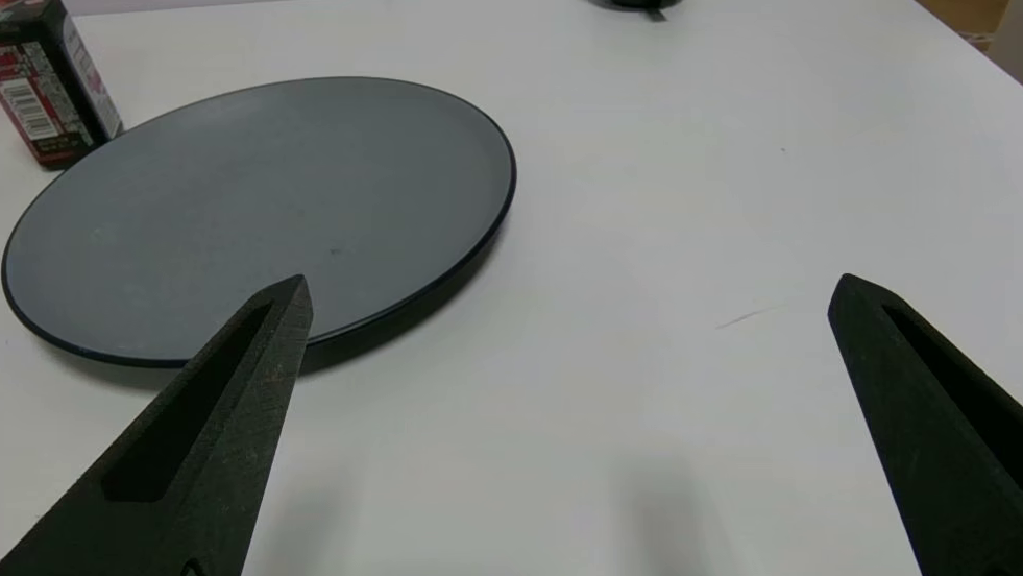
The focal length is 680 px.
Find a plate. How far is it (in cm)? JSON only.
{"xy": [256, 208], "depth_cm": 33.9}
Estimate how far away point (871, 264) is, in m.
0.296
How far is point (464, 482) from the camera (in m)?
0.229
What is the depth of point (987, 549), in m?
0.087
